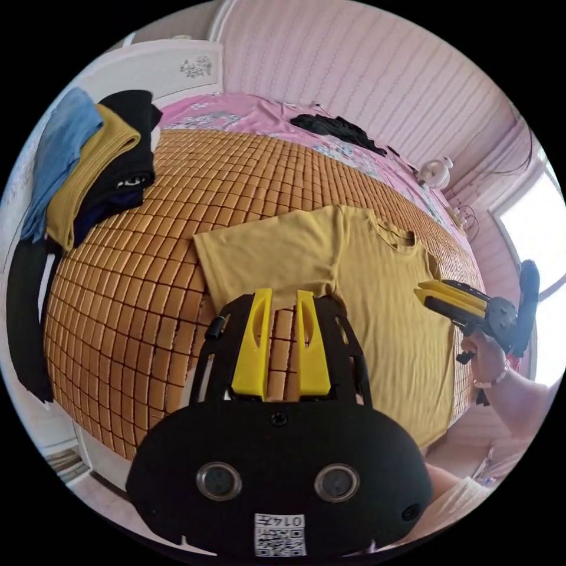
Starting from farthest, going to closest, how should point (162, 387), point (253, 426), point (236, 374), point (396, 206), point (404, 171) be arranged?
point (404, 171) > point (396, 206) > point (162, 387) > point (236, 374) > point (253, 426)

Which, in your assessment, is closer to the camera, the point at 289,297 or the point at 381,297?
the point at 289,297

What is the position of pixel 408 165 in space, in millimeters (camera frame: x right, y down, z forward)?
(1167, -1170, 1046)

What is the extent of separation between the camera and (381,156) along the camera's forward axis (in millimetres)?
841

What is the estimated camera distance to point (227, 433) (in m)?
0.040

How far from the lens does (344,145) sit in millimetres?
698

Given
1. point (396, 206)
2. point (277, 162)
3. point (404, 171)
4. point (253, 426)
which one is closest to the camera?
point (253, 426)

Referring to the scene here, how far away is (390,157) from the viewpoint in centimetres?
93.4

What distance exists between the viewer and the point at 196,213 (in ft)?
0.954

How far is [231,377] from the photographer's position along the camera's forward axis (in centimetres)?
6.4

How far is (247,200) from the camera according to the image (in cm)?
33.3

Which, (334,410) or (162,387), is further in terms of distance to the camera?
(162,387)

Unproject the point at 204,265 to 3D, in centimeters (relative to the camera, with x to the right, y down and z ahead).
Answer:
(-13.4, -4.1, 25.6)

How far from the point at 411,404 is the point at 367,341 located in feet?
0.737

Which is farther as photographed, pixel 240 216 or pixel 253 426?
pixel 240 216

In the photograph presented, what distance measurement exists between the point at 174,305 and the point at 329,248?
0.309 metres

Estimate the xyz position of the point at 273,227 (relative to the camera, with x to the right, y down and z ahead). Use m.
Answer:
(-0.024, -0.125, 0.322)

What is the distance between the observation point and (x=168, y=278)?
23.3 centimetres

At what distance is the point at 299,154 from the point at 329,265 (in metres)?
0.468

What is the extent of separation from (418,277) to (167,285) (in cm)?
64.0

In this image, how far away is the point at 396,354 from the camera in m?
0.301

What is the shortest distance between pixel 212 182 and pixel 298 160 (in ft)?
1.018

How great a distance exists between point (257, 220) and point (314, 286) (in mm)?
173
